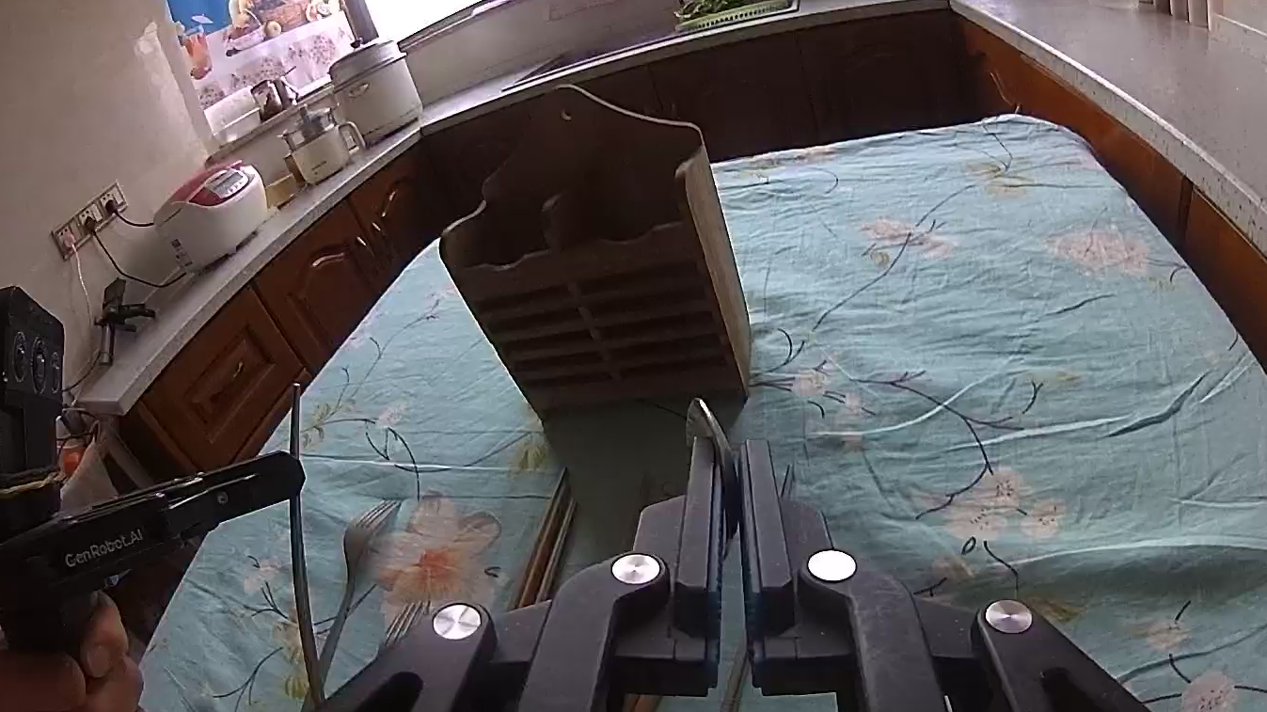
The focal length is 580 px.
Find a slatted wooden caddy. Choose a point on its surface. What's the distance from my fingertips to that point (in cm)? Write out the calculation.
Where the fingertips would meet: at (726, 462), depth: about 12.9 cm
Slatted wooden caddy: at (593, 263), depth: about 26.8 cm
Ahead = object depth - fingertip depth = 26.8 - 12.9 = 13.9 cm
Right of the fingertips: about -6.2 cm
Down from the fingertips: about -5.5 cm
Straight-line distance = sqrt(ahead^2 + right^2 + down^2) = sqrt(13.9^2 + (-6.2)^2 + (-5.5)^2) = 16.2 cm
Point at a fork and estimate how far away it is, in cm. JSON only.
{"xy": [362, 530], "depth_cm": 28.5}
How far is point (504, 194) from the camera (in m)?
0.310
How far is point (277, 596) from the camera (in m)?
0.249
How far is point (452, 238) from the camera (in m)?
0.281
